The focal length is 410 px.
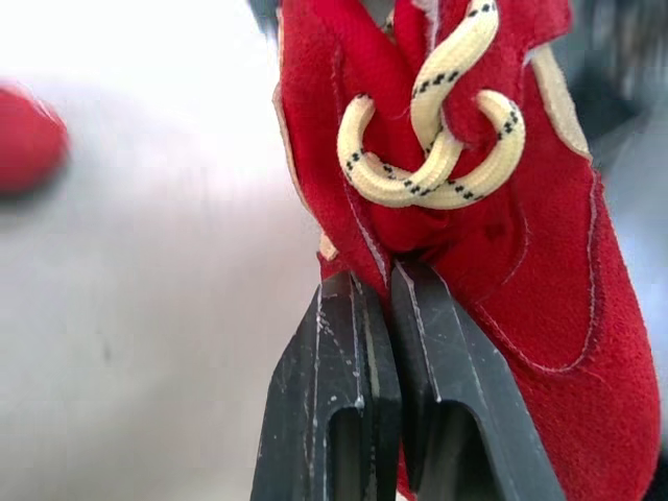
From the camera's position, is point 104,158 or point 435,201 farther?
point 104,158

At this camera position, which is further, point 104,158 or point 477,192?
point 104,158

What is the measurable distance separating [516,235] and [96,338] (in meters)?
0.19

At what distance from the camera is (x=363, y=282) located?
0.284 ft

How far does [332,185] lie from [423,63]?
28mm

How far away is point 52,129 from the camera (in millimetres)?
239

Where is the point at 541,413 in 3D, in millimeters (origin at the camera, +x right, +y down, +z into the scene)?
(41, 33, 84)

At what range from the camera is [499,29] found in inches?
2.82

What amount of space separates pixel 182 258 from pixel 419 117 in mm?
197

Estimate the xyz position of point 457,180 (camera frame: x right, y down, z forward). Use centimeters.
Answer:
(2.1, -1.2, 7.4)

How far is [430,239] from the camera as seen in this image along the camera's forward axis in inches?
3.46

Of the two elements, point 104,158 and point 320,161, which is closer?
point 320,161

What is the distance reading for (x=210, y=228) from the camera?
256 millimetres

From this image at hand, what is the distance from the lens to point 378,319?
0.07 meters

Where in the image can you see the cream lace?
[438, 156]

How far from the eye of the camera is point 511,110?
0.07 m

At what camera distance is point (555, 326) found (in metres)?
0.09

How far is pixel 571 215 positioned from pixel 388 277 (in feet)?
0.14
